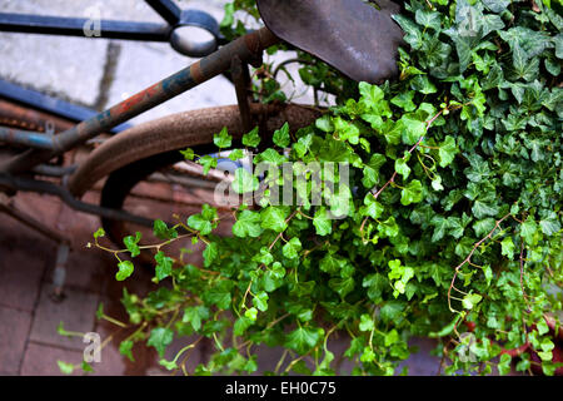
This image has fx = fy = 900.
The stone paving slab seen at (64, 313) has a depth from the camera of 216 cm.
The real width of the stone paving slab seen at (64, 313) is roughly 19 cm.
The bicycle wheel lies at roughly 201 cm from the camera.
